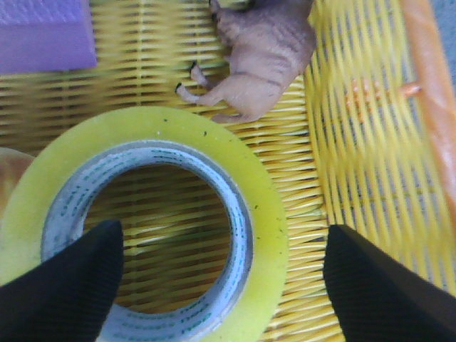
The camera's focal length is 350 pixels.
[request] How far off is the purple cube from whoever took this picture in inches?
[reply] 5.7 inches
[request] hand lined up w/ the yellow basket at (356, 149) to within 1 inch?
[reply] nope
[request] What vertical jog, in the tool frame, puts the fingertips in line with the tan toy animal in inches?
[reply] up by 2.3 inches
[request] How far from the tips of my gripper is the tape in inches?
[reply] 3.3 inches
